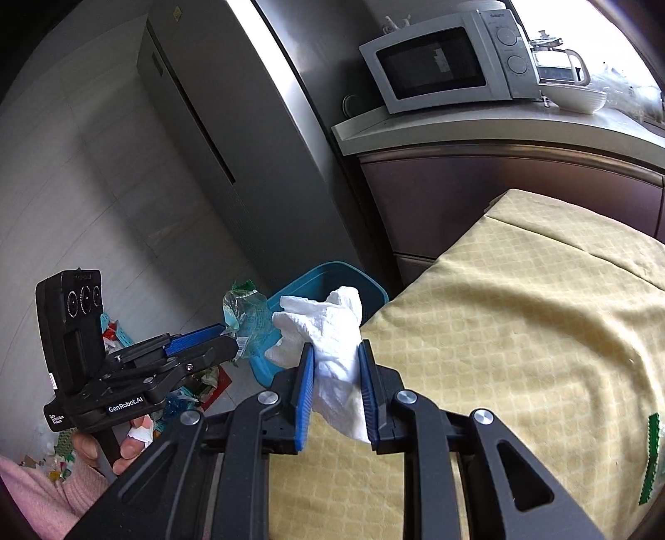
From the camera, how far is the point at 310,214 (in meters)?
0.726

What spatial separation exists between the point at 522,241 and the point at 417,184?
0.374m

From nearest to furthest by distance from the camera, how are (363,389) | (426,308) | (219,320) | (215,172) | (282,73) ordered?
1. (363,389)
2. (426,308)
3. (282,73)
4. (215,172)
5. (219,320)

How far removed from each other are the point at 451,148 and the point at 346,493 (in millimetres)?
542

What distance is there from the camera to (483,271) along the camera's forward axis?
8.04 inches

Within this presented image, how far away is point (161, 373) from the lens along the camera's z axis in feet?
0.423

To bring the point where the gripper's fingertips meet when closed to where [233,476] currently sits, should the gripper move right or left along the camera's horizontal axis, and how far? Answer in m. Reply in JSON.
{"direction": "left", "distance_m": 0.025}

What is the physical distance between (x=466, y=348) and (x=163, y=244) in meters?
1.335

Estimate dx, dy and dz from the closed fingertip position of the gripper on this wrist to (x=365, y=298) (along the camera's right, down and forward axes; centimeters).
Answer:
(4.5, -2.1, 24.9)

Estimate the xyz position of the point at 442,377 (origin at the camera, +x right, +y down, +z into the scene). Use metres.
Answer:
(0.075, 0.062, 0.159)

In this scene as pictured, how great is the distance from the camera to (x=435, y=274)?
8.96 inches

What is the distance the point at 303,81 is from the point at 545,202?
58.4 centimetres

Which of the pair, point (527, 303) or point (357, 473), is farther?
point (527, 303)

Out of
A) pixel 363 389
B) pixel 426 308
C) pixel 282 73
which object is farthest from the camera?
pixel 282 73

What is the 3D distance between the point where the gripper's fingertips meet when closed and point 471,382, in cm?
9.6

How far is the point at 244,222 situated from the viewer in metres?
1.074

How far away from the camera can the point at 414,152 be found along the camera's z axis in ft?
1.546

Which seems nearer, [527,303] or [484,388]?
[484,388]

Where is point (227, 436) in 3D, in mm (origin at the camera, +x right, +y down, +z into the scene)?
(-30, 42, 59)

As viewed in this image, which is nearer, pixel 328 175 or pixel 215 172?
pixel 328 175

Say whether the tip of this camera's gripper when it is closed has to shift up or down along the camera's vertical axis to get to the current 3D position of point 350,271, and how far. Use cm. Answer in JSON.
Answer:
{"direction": "up", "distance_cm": 6.2}

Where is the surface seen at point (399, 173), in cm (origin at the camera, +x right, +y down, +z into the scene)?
(15.2, -26.6, 54.0)

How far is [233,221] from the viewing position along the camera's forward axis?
114.9 centimetres

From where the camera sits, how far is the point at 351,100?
572 mm

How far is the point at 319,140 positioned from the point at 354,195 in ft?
0.600

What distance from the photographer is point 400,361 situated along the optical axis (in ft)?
0.600

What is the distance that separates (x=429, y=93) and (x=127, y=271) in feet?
4.620
